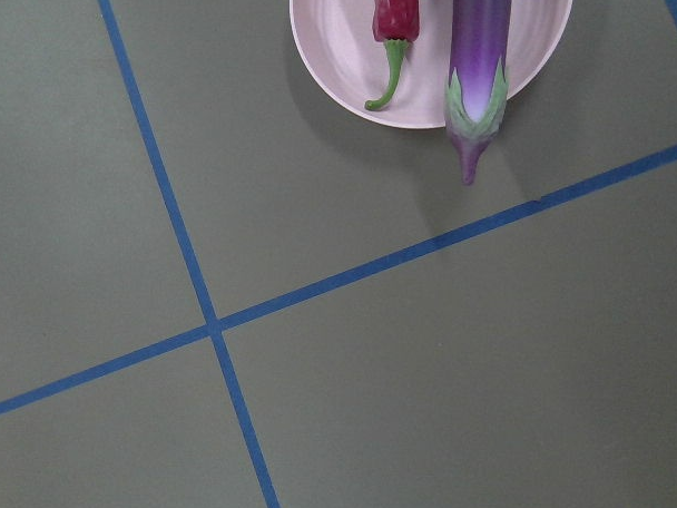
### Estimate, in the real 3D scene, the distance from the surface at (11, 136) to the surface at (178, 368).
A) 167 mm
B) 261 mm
B

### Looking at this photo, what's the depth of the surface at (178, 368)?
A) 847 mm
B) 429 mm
B

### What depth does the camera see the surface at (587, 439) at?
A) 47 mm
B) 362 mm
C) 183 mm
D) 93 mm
B

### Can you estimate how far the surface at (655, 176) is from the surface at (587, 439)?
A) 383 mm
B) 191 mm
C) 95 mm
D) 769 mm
B

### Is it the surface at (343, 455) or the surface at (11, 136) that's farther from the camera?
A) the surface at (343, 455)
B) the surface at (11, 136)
B

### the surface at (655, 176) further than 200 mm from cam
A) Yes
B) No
A

